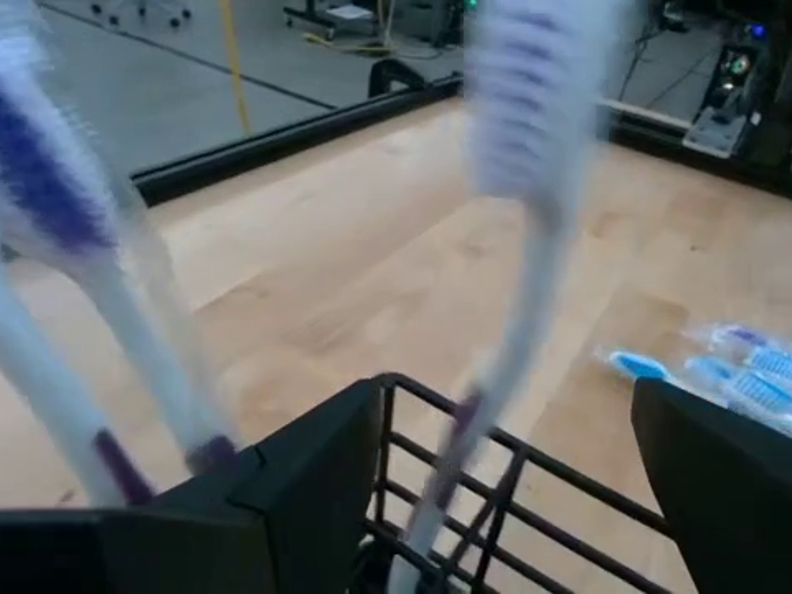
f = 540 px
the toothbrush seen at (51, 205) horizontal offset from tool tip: Left: 2 inches
